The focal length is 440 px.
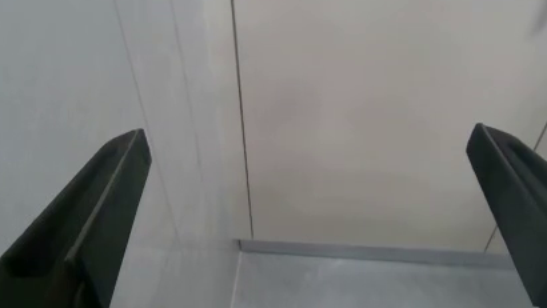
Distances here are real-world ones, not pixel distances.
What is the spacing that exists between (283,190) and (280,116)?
0.477 feet

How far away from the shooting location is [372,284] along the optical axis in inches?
31.31

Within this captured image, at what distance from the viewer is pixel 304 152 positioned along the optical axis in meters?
0.64

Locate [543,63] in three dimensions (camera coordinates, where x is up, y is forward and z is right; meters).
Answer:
(0.107, 0.509, 0.319)

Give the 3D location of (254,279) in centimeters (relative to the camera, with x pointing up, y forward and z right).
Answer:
(-22.5, 78.0, -3.5)

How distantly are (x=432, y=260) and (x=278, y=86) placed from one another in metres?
0.49

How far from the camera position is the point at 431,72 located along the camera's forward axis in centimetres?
53.1

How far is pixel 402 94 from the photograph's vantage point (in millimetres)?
555

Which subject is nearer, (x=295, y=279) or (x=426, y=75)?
(x=426, y=75)

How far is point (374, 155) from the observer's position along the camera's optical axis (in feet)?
2.06

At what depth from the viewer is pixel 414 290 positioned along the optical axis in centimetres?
79.0

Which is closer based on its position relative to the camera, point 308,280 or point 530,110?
point 530,110

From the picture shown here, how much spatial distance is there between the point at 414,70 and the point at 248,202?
1.096 feet

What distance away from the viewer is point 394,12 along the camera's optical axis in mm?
487

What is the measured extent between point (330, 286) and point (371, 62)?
43.5 cm

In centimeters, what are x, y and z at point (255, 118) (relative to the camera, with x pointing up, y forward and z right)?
(4.9, 60.2, -2.5)

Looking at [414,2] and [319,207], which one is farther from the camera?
[319,207]

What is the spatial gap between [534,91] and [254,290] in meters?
0.53

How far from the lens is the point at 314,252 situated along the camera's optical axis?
2.703ft

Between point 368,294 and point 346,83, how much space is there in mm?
419

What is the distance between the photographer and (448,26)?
491mm
